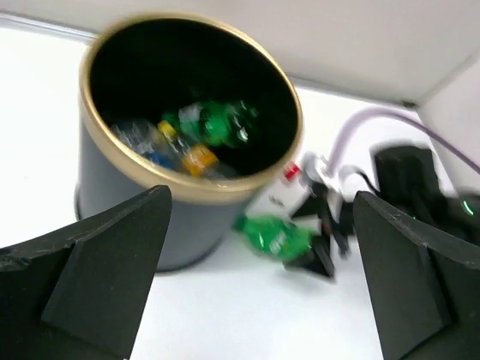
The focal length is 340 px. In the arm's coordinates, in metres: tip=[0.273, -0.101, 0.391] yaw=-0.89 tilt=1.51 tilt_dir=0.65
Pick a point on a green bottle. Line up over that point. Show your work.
Green bottle: pixel (277, 237)
Spot straight below the gripper: (142, 325)
Offset right in the picture ≈ 0.164 m
Offset up in the picture ≈ 0.128 m
Picture right, in the arm's axes = (cos(yaw), sin(yaw)) = (cos(-0.89), sin(-0.89)) = (0.629, -0.777)
Picture up, in the arm's axes = (-sin(yaw), cos(yaw)) = (0.777, 0.629)
Move = offset right × picture right + offset up × picture up = 0.164 × (0.629, -0.777) + 0.128 × (0.777, 0.629) = (0.203, -0.047) m
New position = tip + move = (0.273, -0.101) + (0.203, -0.047) = (0.476, -0.148) m
Length of the move = √(0.203² + (-0.047)²) = 0.208 m
Lined up before the move (within 0.02 m)? 0.208 ≥ 0.02, so no
